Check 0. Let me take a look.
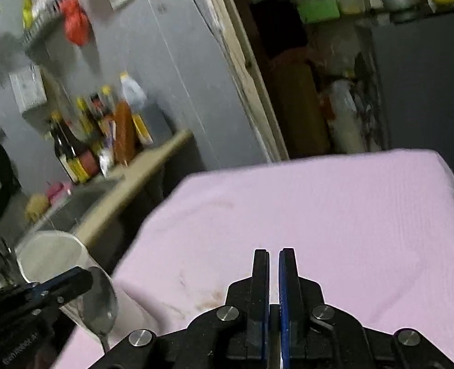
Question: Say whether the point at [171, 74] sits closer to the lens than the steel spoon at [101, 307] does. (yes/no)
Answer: No.

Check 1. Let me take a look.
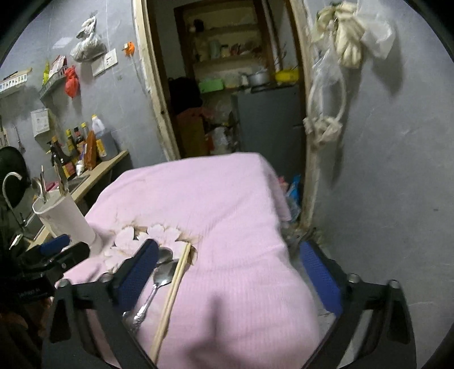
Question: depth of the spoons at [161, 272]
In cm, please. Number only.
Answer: 21.0

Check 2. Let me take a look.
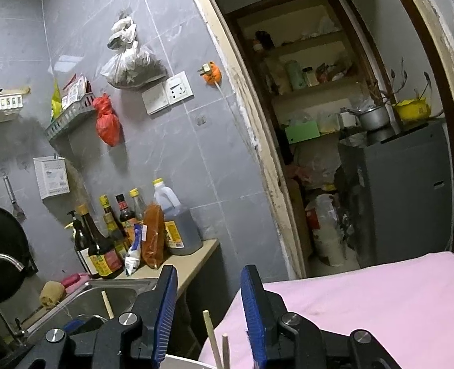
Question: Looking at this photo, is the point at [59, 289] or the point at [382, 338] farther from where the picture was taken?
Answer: point at [59, 289]

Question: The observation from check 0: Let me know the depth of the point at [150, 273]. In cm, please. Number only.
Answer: 37.2

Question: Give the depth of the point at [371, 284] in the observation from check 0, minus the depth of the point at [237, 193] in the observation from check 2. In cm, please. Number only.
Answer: -53.2

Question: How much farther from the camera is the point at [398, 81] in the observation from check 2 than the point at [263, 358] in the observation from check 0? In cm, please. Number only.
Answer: 111.8

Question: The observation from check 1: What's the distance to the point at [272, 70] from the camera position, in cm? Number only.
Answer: 148.4

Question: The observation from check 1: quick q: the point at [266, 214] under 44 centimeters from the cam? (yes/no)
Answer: Yes.

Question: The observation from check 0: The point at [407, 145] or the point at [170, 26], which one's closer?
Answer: point at [170, 26]

